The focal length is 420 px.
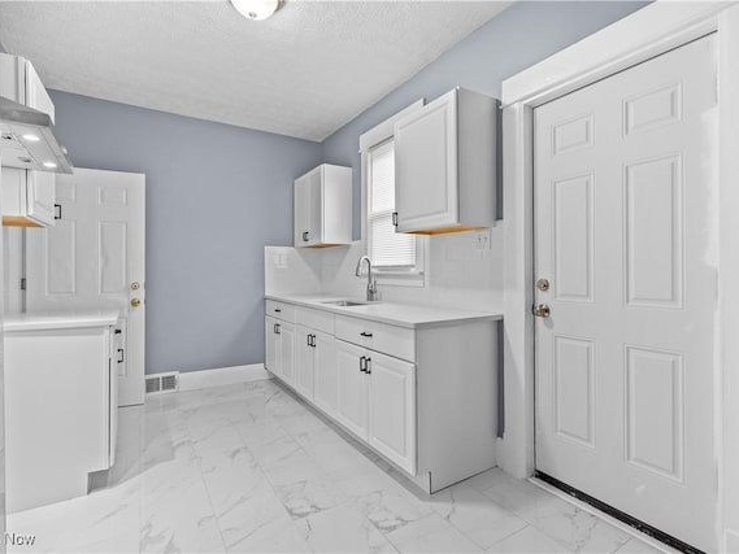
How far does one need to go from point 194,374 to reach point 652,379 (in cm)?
367

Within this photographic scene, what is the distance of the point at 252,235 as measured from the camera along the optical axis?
4.33 meters

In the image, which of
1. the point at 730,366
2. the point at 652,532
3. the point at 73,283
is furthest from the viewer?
the point at 73,283

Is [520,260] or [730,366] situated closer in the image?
[730,366]

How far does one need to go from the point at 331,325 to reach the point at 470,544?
5.07 feet

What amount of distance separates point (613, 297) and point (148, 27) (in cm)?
302

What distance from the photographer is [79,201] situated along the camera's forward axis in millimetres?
3440

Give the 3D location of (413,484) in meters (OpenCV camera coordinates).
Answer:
(0.23, 1.08, 2.17)

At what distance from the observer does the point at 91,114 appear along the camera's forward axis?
357 centimetres

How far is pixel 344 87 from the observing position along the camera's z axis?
336cm

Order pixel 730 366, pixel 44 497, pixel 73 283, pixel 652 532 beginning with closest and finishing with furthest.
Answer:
pixel 730 366, pixel 652 532, pixel 44 497, pixel 73 283

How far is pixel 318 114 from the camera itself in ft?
12.9

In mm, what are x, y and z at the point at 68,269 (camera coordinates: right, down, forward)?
(-2406, -62, 3392)

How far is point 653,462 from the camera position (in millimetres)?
1747

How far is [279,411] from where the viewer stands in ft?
10.9

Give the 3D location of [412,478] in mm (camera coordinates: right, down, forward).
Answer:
(227, 1063, 2203)

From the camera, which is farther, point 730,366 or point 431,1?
point 431,1

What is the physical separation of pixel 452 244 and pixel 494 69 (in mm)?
1051

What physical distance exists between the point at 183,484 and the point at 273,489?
484 mm

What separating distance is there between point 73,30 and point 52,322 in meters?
1.84

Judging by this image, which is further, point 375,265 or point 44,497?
point 375,265

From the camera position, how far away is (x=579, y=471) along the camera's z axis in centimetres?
203

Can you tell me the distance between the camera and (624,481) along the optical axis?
185 cm
